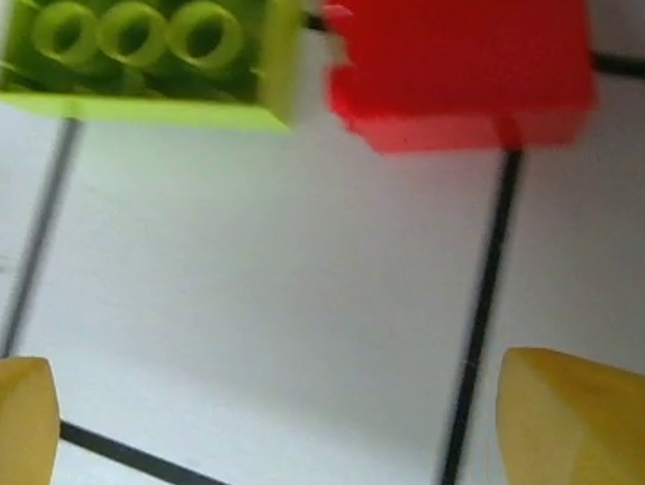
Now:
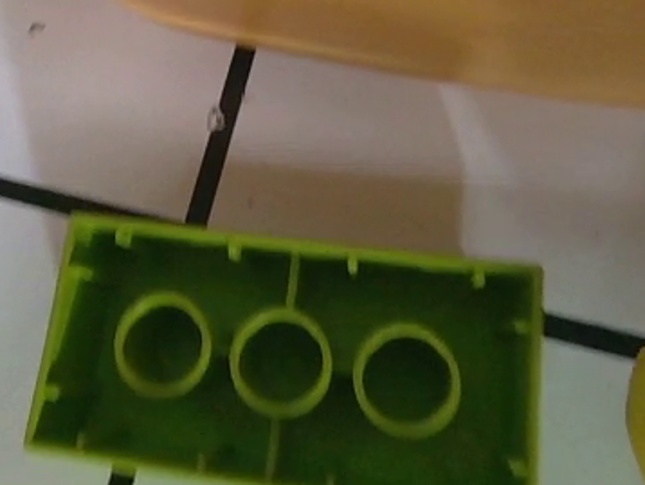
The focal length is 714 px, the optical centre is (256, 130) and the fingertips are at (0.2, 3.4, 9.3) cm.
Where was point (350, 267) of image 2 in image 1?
out of view
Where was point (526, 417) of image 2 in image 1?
[263, 43]
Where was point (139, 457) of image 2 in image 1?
[51, 93]
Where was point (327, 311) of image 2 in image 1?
[167, 7]
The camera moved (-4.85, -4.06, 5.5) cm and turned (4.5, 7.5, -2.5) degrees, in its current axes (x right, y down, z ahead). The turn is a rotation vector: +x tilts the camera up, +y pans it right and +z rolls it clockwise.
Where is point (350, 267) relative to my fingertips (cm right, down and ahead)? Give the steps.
Same point in image 1: out of view, so can't triangulate
Depth by eye: about 9.3 cm
Right of the camera = (x - centre x) * depth / focal length = (350 - 256) * 9.3 / 714 = 1.2 cm
Down from the camera = (y - centre y) * depth / focal length = (267 - 130) * 9.3 / 714 = 1.8 cm
From the fingertips = (right, down, depth) - fingertips = (1.2, 1.8, 9.3) - (0.2, 3.4, 9.3) = (1.0, -1.6, 0.0) cm
If I closed now, would that point be between the fingertips? maybe
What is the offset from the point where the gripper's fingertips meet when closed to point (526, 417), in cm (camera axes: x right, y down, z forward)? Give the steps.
Same point in image 1: (263, 43)
Lens distortion: small
With the camera's turn undone = (263, 43) rotated by (-4.5, -7.5, 2.5) degrees = (172, 97)
Disparity in x = 172 - 526 = -354 px
Pixels from centre = 172 - 256 = -84 px
Depth = (focal length * move right - pixels from centre * move ahead) / disparity = (714 * (-4.85) - (-84) * 5.5) / (-354) = (-3462.9 - (-462)) / (-354) = -3000.9 / (-354) = 8.5 cm
Right of the camera = (x - centre x) * depth / focal length = (526 - 256) * 8.5 / 714 = 3.2 cm
Down from the camera = (y - centre y) * depth / focal length = (417 - 130) * 8.5 / 714 = 3.4 cm
From the fingertips = (right, down, depth) - fingertips = (3.2, 3.4, 8.5) - (0.2, 3.4, 9.3) = (3.0, 0.0, -0.8) cm
If I closed now, would that point be between the fingertips? maybe
